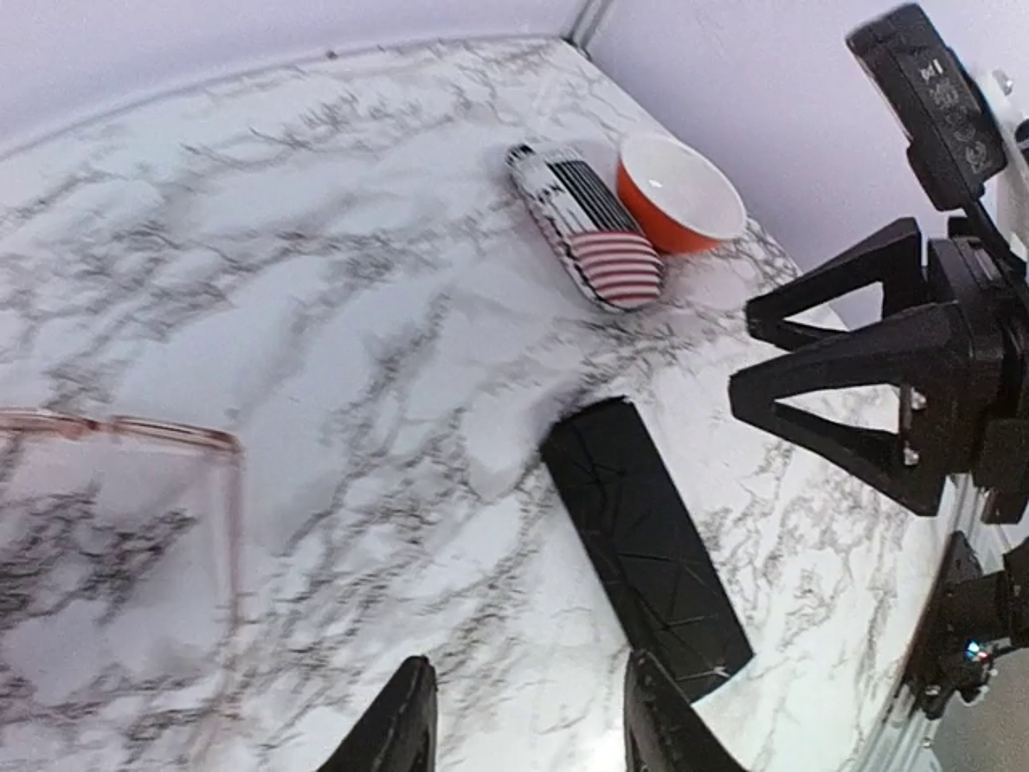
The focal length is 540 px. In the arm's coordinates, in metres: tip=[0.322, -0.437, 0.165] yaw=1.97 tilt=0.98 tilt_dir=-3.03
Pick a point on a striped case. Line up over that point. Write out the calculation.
Striped case: at (613, 264)
Where the gripper would land: (396, 666)
Error right in the image ≈ 0.113 m
Error up in the image ≈ 0.239 m
Image right, in the arm's axes = (cos(yaw), sin(yaw)) = (cos(1.97), sin(1.97)) = (-0.389, 0.921)
Image up, in the arm's axes = (-sin(yaw), cos(yaw)) = (-0.921, -0.389)
Move = error right × image right + error up × image up = 0.113 × (-0.389, 0.921) + 0.239 × (-0.921, -0.389) = (-0.264, 0.011) m
Goal = tip + move = (0.322, -0.437) + (-0.264, 0.011) = (0.058, -0.426) m
Length of the move = √((-0.264)² + 0.011²) = 0.264 m
Lined up before moving (within 0.02 m)? 0.264 ≥ 0.02, so no
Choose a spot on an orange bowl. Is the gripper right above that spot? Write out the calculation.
Orange bowl: at (687, 193)
Where the gripper would land: (396, 666)
Error right in the image ≈ 0.202 m
Error up in the image ≈ 0.355 m
Image right, in the arm's axes = (cos(yaw), sin(yaw)) = (cos(1.97), sin(1.97)) = (-0.389, 0.921)
Image up, in the arm's axes = (-sin(yaw), cos(yaw)) = (-0.921, -0.389)
Move = error right × image right + error up × image up = 0.202 × (-0.389, 0.921) + 0.355 × (-0.921, -0.389) = (-0.406, 0.048) m
Goal = tip + move = (0.322, -0.437) + (-0.406, 0.048) = (-0.084, -0.389) m
Length of the move = √((-0.406)² + 0.048²) = 0.409 m
Lined up (within 0.02 m)? 0.409 ≥ 0.02, so no
